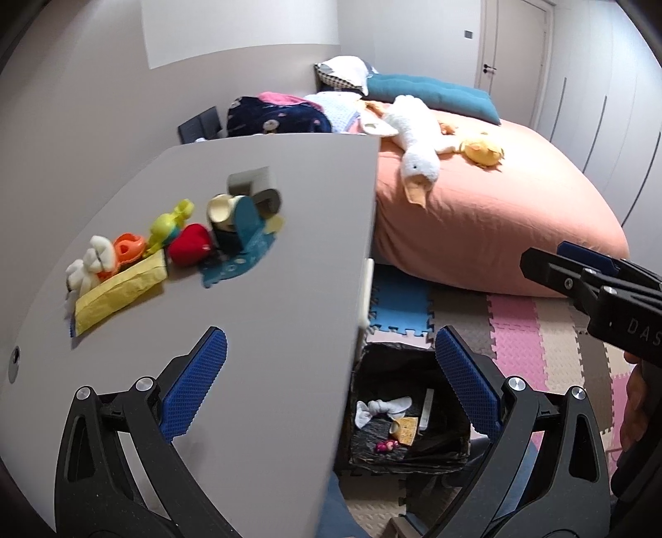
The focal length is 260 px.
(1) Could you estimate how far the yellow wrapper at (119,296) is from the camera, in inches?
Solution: approx. 7.1 inches
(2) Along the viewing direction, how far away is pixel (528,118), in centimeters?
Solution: approx. 211.0 centimeters
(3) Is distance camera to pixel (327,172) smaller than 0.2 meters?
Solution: no
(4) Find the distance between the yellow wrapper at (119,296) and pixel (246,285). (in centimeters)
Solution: approx. 13.5 centimeters
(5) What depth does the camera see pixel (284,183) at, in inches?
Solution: approx. 12.3 inches
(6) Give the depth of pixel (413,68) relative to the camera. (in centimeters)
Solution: approx. 208.6 centimeters
